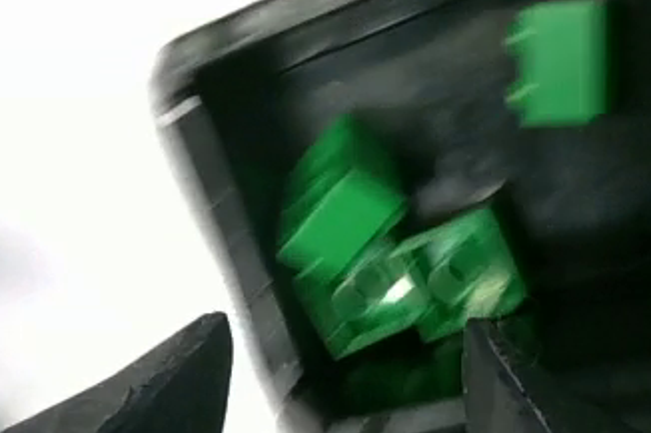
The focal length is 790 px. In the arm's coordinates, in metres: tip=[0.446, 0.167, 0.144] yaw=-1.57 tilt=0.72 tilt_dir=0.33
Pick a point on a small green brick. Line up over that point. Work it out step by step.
Small green brick: pixel (464, 262)
Going straight down, the gripper lands at: (446, 232)
Error right in the picture: about 0.006 m
Error up in the picture: about -0.010 m
Picture right, in the arm's axes = (cos(yaw), sin(yaw)) = (cos(-1.57), sin(-1.57)) = (0.001, -1.000)
Picture up, in the arm's axes = (-sin(yaw), cos(yaw)) = (1.000, 0.001)
Move = error right * picture right + error up * picture up = 0.006 * (0.001, -1.000) + (-0.010) * (1.000, 0.001) = (-0.010, -0.006) m
Target = tip + move = (0.446, 0.167) + (-0.010, -0.006) = (0.436, 0.161) m
Distance to move = sqrt((-0.010)^2 + (-0.006)^2) = 0.012 m
Lined up before moving (within 0.02 m)? 0.012 < 0.02, so yes
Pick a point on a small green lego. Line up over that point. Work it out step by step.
Small green lego: pixel (558, 40)
Going straight down, the gripper lands at: (446, 232)
Error right in the picture: about 0.032 m
Error up in the picture: about 0.057 m
Picture right, in the arm's axes = (cos(yaw), sin(yaw)) = (cos(-1.57), sin(-1.57)) = (0.001, -1.000)
Picture up, in the arm's axes = (-sin(yaw), cos(yaw)) = (1.000, 0.001)
Move = error right * picture right + error up * picture up = 0.032 * (0.001, -1.000) + 0.057 * (1.000, 0.001) = (0.057, -0.032) m
Target = tip + move = (0.446, 0.167) + (0.057, -0.032) = (0.503, 0.135) m
Distance to move = sqrt(0.057^2 + (-0.032)^2) = 0.065 m
Lined up before moving (within 0.02 m)? 0.065 >= 0.02, so no
